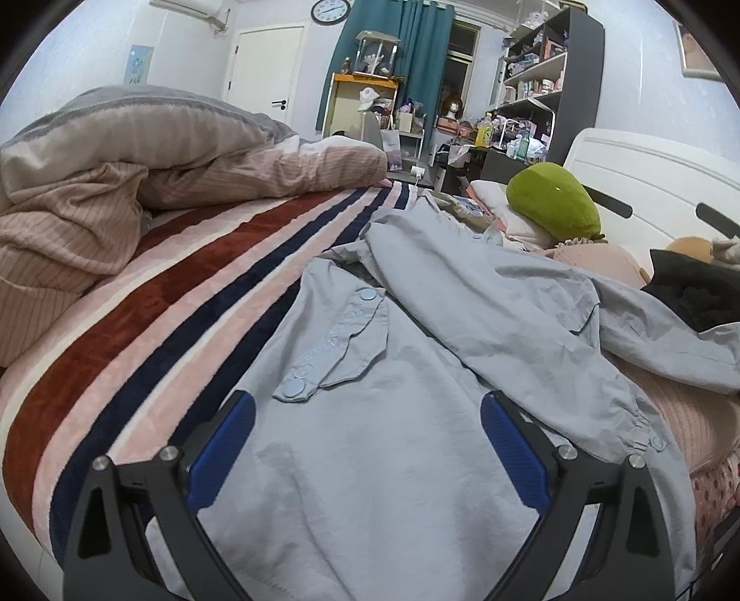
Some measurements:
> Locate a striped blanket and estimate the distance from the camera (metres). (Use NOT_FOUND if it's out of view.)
(162, 324), 0.232 m
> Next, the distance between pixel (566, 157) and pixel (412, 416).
1.622 m
